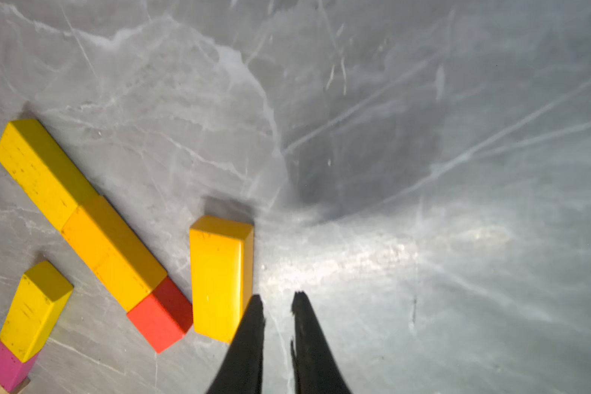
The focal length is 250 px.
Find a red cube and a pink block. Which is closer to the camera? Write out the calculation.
Red cube: at (160, 317), depth ≈ 14.8 cm
Pink block: at (7, 369), depth ≈ 21.8 cm
Compare the depths: 14.8 < 21.8
Closer: red cube
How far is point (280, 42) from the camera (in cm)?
10.5
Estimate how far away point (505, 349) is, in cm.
11.0
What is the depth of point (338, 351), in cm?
13.4
